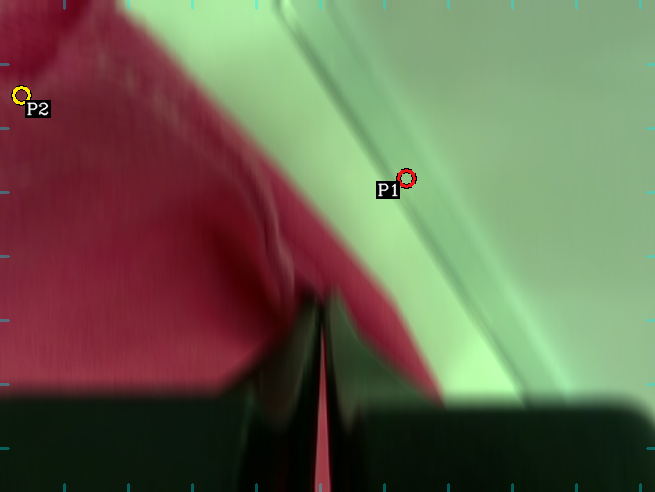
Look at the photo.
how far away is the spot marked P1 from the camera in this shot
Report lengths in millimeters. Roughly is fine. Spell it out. two hundred fifty-three millimetres
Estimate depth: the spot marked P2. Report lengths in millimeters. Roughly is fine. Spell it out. one hundred thirty-nine millimetres
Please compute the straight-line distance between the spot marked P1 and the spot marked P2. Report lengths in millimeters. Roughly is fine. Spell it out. one hundred seventy-one millimetres
